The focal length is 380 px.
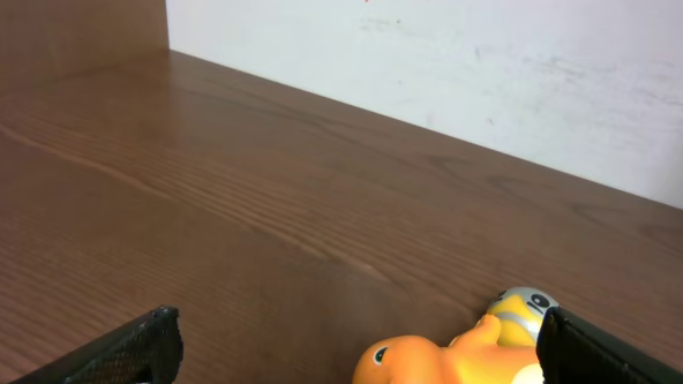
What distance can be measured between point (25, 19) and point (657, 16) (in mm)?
794

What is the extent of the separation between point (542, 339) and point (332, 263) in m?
0.259

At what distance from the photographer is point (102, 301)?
0.270 metres

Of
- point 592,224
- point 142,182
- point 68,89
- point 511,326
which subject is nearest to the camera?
point 511,326

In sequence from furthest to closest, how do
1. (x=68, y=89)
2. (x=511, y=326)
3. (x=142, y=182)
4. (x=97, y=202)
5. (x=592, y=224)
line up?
(x=68, y=89), (x=592, y=224), (x=142, y=182), (x=97, y=202), (x=511, y=326)

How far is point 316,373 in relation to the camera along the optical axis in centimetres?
25.2

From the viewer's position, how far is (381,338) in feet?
0.928

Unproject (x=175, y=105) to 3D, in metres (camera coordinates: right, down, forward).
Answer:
(-0.234, -0.122, 0.538)

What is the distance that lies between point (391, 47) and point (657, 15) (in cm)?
34.3

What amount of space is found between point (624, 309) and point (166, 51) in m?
0.796

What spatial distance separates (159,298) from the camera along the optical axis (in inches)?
11.02

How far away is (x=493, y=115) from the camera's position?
1.897 ft

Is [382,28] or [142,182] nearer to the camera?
[142,182]

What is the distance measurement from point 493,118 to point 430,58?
135mm

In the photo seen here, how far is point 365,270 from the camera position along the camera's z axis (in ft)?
1.110

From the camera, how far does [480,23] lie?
1.725 feet

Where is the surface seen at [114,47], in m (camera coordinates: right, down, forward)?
(-0.365, -0.233, 0.615)

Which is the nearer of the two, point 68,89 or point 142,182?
point 142,182

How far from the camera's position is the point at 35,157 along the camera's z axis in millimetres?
390

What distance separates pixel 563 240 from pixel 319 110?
39.5 centimetres

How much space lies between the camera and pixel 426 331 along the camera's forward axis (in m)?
0.294

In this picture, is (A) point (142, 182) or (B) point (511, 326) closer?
(B) point (511, 326)

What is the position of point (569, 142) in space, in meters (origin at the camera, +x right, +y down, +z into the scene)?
(0.347, -0.076, 0.556)
